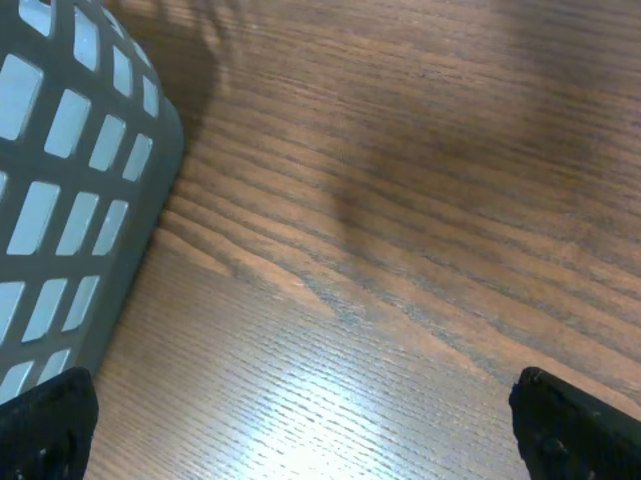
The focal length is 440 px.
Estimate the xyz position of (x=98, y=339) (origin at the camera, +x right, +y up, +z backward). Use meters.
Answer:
(-0.112, -0.050, -0.211)

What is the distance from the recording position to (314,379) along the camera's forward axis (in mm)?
210

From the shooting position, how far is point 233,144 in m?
0.229

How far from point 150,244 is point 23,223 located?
10.4 cm

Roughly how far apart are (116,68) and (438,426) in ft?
0.658

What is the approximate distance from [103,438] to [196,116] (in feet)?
0.598

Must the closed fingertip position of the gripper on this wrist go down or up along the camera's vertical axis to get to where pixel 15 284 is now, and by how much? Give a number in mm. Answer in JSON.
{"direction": "up", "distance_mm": 19}

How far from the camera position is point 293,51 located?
0.229m

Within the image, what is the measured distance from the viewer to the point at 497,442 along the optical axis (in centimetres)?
19.4

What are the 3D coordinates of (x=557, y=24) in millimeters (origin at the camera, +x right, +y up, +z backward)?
(110, 101, -206)

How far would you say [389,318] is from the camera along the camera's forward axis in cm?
20.7

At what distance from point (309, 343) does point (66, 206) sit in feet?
0.405

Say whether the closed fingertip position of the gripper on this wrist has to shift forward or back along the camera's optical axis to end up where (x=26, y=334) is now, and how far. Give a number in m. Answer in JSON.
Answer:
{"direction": "forward", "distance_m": 0.055}

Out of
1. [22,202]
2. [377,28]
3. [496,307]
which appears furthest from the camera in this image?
[377,28]

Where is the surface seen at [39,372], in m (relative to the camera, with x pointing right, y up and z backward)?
(-0.113, -0.053, -0.166)

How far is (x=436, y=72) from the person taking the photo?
0.214m

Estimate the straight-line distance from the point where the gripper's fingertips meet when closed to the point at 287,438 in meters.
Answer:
0.132

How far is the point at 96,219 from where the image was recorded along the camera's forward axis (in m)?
0.166

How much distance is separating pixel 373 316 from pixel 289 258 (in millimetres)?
50

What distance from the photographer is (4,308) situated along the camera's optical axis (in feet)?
0.442

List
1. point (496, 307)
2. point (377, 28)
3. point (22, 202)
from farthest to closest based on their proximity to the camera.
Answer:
point (377, 28) > point (496, 307) > point (22, 202)

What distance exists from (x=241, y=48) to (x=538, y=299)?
195mm

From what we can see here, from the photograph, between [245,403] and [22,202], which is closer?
[22,202]

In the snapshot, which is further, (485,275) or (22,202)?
(485,275)

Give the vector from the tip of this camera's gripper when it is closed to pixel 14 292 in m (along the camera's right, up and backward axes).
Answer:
(-0.095, 0.017, -0.041)

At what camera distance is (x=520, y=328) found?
19.7 cm

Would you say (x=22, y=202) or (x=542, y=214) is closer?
(x=22, y=202)
